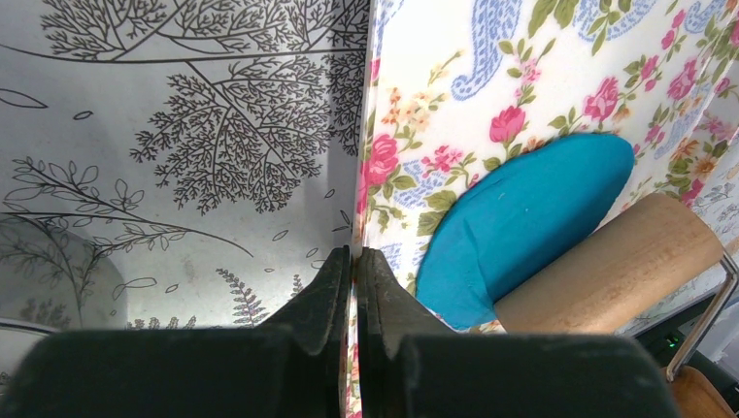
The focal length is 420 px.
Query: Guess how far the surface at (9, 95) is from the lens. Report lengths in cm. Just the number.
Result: 8.5
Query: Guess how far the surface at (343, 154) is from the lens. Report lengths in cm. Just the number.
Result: 13.1
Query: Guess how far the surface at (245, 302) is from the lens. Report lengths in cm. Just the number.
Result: 14.7
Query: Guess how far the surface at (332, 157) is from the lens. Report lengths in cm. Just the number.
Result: 13.0
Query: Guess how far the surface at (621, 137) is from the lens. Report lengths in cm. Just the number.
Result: 18.6
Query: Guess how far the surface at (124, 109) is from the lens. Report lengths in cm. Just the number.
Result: 9.6
